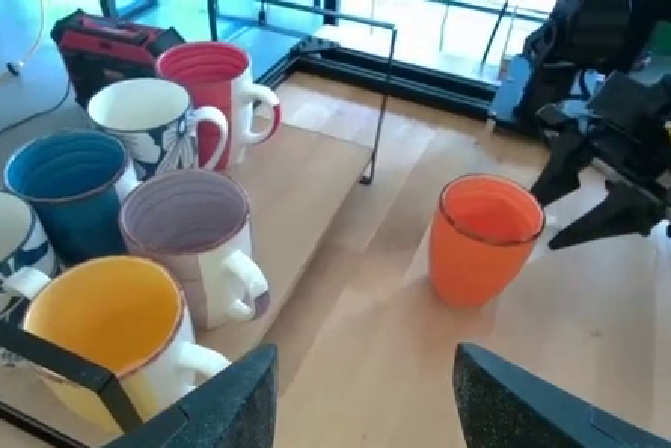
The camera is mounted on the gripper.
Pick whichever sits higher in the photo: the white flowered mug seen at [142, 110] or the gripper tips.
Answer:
The white flowered mug seen at [142, 110]
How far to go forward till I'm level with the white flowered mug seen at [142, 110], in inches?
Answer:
13.3 inches
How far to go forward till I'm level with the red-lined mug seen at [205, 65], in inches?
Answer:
16.4 inches
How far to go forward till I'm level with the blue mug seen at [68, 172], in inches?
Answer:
11.1 inches
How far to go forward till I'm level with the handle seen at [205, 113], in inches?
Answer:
13.5 inches
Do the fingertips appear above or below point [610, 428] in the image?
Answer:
Above
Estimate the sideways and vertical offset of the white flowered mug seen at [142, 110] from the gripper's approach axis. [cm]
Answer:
16.1 centimetres to the left, 4.7 centimetres up
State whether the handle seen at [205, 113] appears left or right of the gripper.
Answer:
Left
